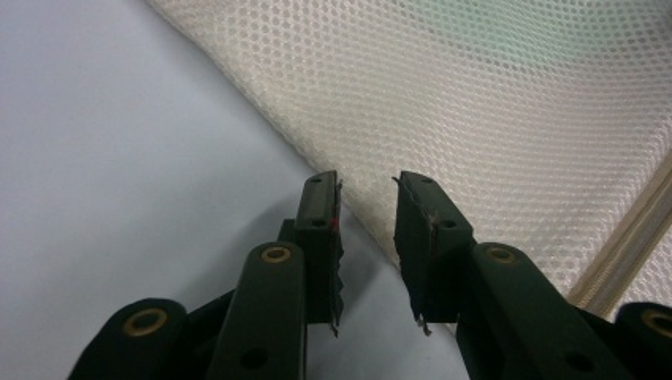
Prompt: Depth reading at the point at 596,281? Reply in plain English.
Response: The point at 596,281 sits about 122 mm away.

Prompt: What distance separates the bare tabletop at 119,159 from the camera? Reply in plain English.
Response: Maybe 122 mm.

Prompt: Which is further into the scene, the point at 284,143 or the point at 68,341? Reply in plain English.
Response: The point at 284,143.

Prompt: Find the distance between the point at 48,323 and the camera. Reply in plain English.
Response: Maybe 101 mm.

